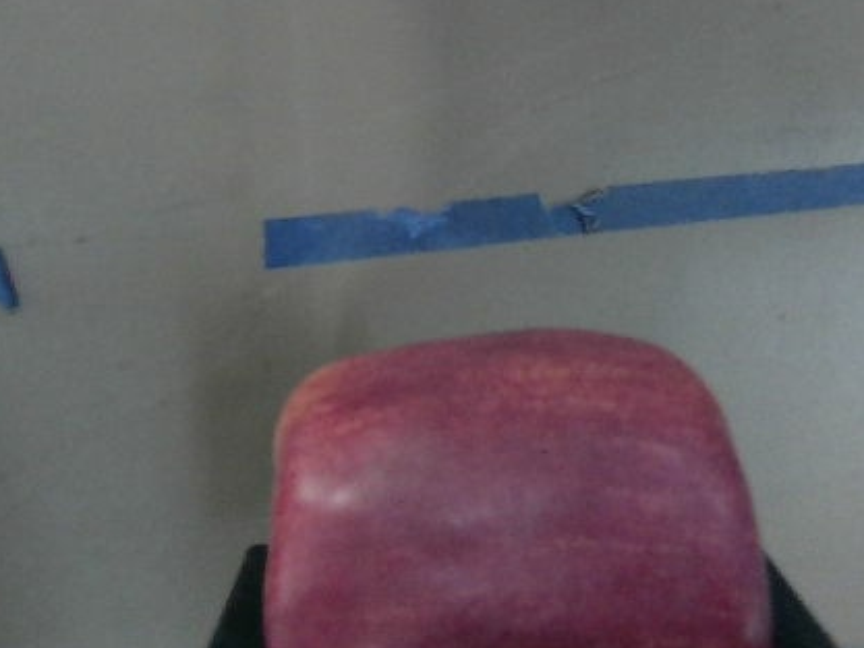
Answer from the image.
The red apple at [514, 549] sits 30 mm from the gripper's fingertips.
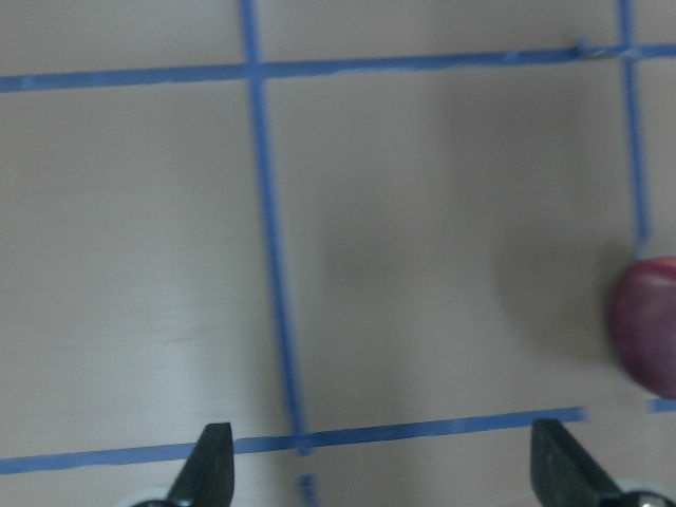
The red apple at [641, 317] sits 234 mm from the gripper's fingertips.
